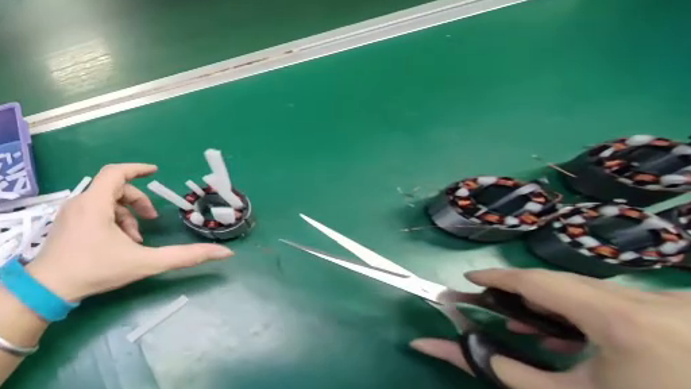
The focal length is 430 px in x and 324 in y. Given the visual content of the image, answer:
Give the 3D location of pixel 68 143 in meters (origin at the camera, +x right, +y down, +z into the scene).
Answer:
(-0.233, -0.065, 0.386)

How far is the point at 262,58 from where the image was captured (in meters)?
0.491

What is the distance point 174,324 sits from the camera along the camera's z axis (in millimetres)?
320

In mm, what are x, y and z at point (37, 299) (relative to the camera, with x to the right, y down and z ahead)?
(-155, 91, 223)

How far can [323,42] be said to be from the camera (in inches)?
19.71

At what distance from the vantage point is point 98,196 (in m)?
0.255

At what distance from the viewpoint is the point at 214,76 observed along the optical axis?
0.464m

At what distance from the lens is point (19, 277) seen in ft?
0.742

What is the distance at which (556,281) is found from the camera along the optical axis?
1.018 feet

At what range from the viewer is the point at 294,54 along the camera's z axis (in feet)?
1.621

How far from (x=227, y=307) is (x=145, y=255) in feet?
0.320

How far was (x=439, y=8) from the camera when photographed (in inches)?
21.14

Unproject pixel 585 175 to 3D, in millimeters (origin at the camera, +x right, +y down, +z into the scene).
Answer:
(131, -19, 430)
